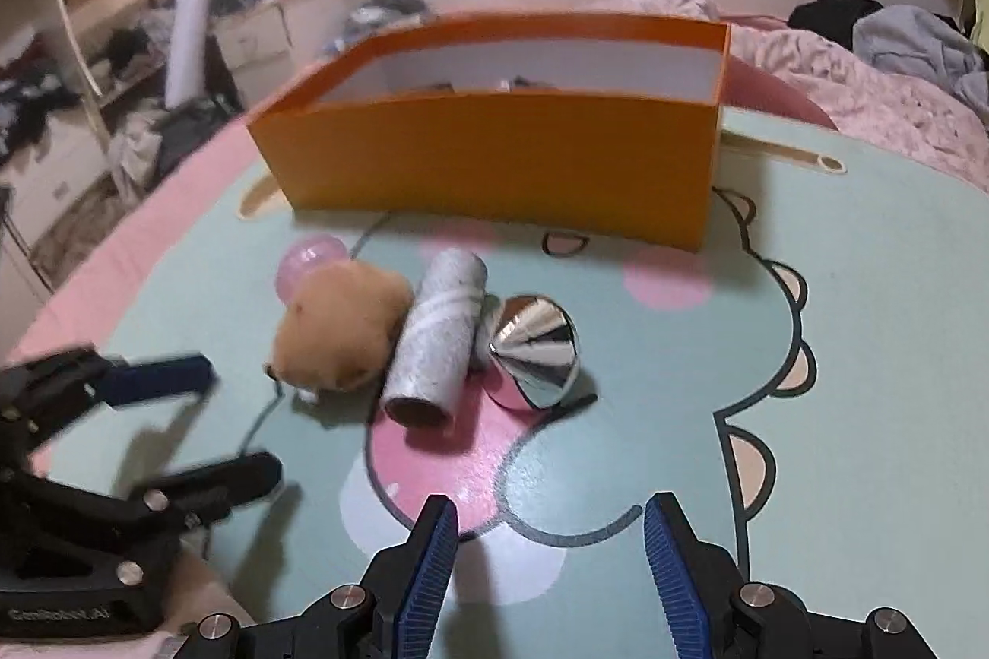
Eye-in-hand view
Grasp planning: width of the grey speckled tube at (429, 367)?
0.023 m
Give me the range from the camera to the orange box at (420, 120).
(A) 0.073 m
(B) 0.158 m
(B)
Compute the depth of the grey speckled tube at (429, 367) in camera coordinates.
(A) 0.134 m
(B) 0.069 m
(A)
